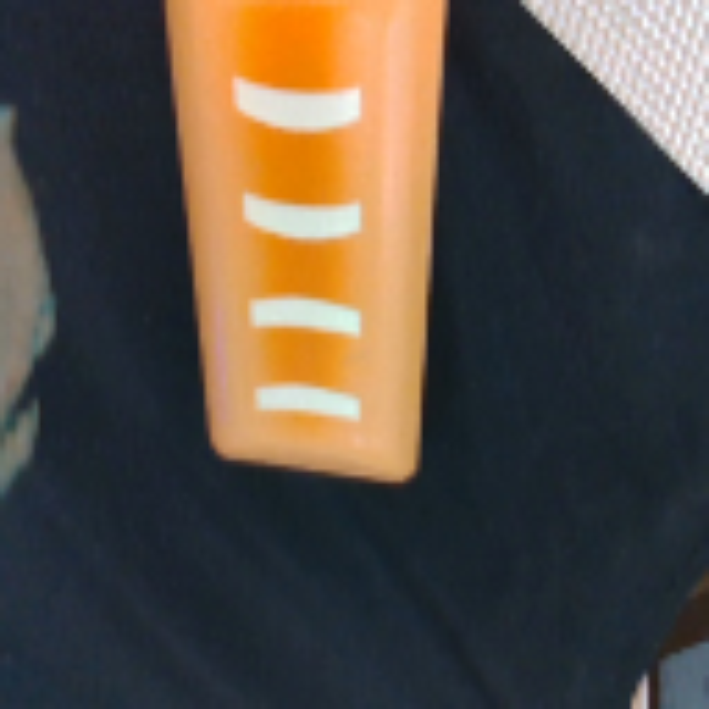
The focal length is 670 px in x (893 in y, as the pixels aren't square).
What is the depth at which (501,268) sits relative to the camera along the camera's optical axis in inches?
5.27

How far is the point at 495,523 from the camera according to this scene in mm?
161

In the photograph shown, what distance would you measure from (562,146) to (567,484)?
6.2 cm

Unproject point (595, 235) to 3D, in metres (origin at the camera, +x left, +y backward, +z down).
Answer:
(-0.047, -0.131, -0.018)

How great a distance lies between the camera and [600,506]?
0.525 feet

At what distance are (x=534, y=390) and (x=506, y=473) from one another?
1.8 centimetres

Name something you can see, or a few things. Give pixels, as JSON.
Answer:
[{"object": "bread loaf", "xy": [301, 235]}]

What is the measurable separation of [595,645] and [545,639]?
14mm

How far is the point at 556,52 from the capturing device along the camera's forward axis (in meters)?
0.117

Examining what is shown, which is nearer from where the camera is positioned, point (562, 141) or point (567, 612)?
point (562, 141)

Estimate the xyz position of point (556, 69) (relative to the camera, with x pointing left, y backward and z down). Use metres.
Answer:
(-0.035, -0.118, -0.038)

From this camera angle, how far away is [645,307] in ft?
0.450

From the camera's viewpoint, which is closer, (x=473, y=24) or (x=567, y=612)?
(x=473, y=24)

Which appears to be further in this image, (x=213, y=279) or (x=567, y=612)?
(x=567, y=612)

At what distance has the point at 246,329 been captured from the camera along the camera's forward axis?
119 millimetres

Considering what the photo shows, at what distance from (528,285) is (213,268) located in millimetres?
62

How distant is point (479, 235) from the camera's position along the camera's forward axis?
13.1 cm

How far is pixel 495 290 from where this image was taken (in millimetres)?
135
